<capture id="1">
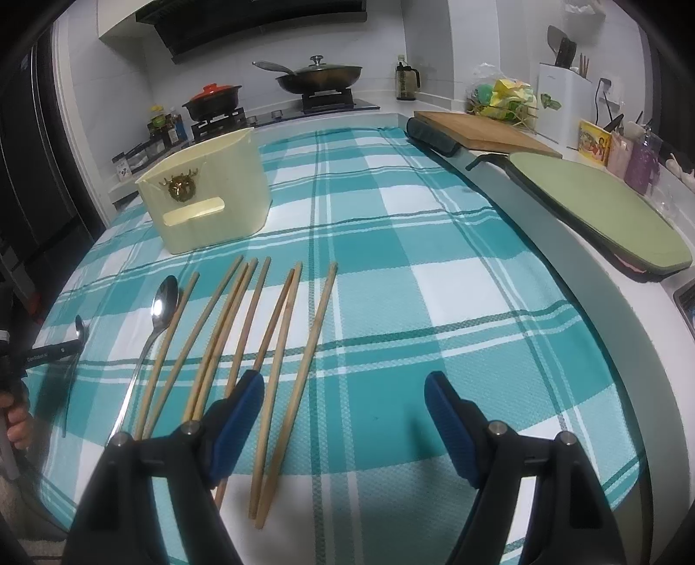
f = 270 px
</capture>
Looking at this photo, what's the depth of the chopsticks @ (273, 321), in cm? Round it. 22 cm.
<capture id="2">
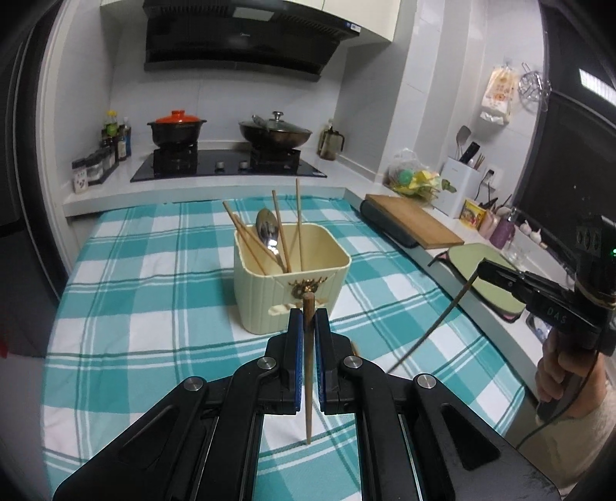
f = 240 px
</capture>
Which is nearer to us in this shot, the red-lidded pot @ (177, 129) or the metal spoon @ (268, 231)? The metal spoon.
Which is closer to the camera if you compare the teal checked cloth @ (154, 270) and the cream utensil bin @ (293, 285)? The cream utensil bin.
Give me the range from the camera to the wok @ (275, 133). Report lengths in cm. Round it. 82 cm.
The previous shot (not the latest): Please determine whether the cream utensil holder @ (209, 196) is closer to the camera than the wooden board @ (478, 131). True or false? True.
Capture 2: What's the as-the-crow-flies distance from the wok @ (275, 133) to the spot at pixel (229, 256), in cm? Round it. 57 cm.
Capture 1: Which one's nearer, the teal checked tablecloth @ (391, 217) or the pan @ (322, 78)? The teal checked tablecloth.
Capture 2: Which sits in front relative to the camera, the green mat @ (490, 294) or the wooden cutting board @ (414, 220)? The green mat.
